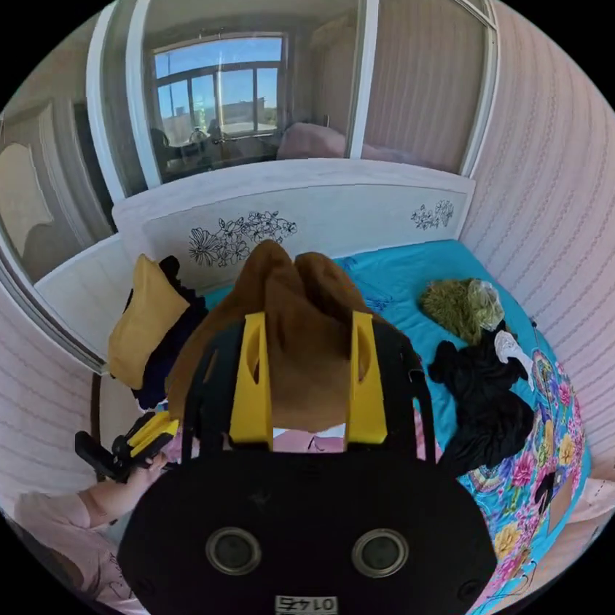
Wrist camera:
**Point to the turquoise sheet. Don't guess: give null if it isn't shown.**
column 410, row 270

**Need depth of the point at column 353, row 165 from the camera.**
73 centimeters

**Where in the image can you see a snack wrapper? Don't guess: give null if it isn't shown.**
null

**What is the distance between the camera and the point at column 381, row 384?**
7 centimeters

